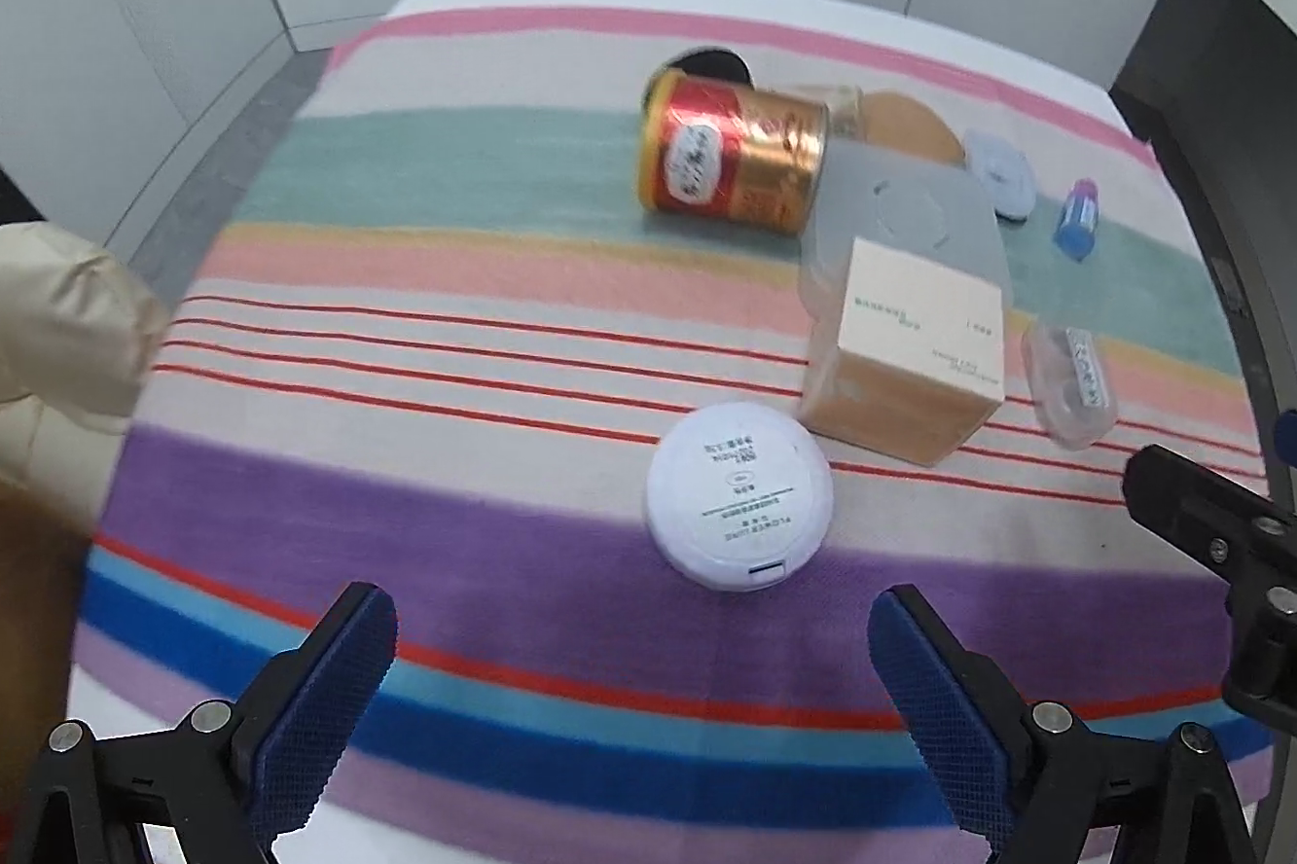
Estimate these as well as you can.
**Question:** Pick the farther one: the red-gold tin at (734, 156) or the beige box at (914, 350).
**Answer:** The red-gold tin

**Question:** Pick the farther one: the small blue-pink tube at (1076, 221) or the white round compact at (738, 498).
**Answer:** The small blue-pink tube

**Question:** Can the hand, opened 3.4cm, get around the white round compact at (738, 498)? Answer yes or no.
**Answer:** No

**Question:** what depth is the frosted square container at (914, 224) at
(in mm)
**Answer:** ~195mm

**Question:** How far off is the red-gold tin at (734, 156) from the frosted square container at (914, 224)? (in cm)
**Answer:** ~7.3cm

